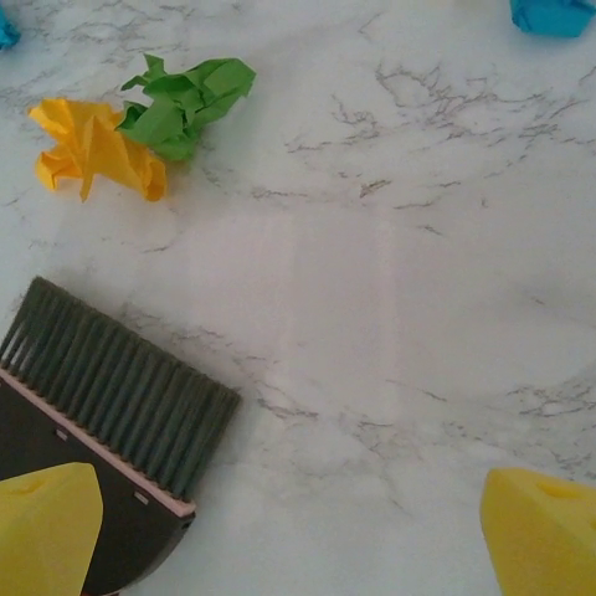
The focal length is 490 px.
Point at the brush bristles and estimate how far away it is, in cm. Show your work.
Location: (108, 397)
Edge pixels: (86, 430), (141, 339)
Apparent size = √((141 - 86)² + (430 - 339)²) = 106 px
Physical size ≈ 5.0 cm
Distance = focal length · physical size / apparent size = 490 · 5.0 / 106 = 23.1 cm
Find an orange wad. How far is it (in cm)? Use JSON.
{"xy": [96, 149], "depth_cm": 26.0}
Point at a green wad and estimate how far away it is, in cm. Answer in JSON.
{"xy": [186, 101], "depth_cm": 23.9}
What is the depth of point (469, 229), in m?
0.204
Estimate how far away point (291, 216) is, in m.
0.238
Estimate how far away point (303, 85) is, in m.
0.251
